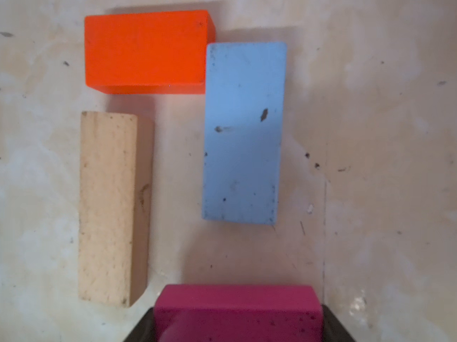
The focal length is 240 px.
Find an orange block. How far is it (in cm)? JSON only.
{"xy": [145, 50], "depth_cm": 9.2}
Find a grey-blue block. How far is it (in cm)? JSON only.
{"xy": [243, 131], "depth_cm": 8.7}
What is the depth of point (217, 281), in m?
0.109
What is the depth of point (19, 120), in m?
0.116
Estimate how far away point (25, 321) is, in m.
0.126
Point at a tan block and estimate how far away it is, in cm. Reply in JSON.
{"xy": [110, 208], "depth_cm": 9.8}
